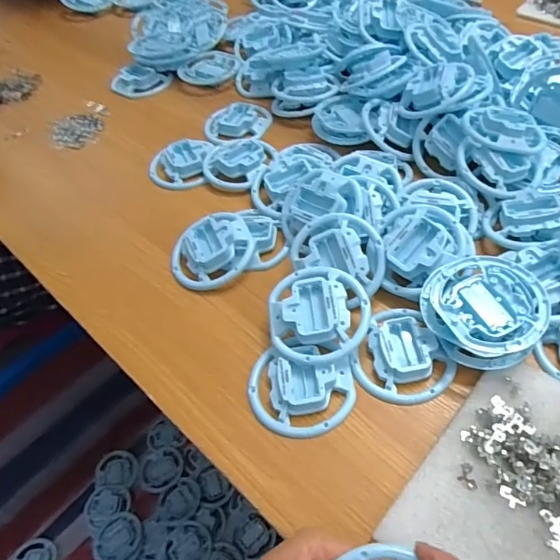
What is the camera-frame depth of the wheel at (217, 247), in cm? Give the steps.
Opposite edges: (172, 251), (255, 251)
True span parallel to the image plane ≈ 9.6 cm
Apparent span = 255 − 172 = 83 px
Focal length ≈ 450 px
Depth = focal length × true span ÷ apparent span = 450 × 9.6 ÷ 83 = 52.0 cm
